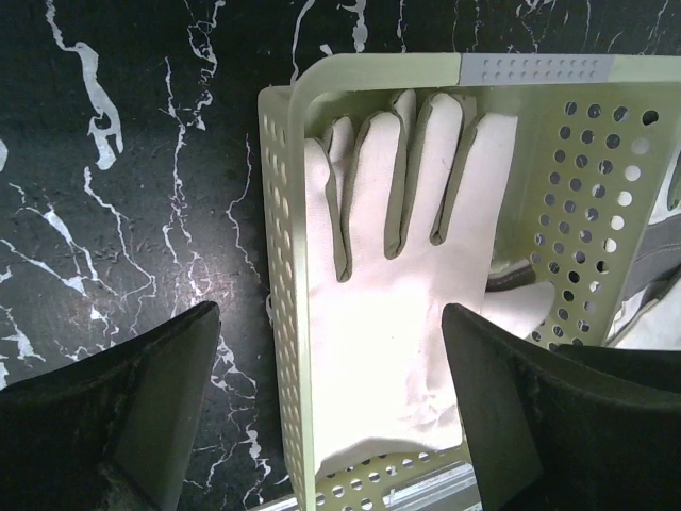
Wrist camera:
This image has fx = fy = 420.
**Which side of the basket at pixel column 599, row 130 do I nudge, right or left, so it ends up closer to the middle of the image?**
right

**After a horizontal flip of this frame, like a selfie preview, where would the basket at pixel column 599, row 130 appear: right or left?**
left

